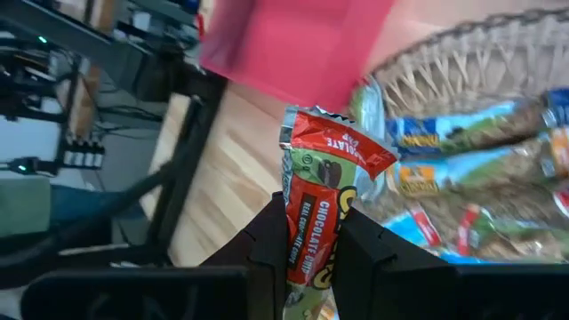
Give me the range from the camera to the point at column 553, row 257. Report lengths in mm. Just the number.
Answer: 187
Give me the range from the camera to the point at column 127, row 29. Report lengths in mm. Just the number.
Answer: 2486
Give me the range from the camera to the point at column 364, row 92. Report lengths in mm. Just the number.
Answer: 302
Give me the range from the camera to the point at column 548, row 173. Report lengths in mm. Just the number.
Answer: 200
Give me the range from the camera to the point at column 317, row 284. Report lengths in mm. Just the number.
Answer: 84
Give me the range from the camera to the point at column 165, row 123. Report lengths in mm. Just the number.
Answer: 658
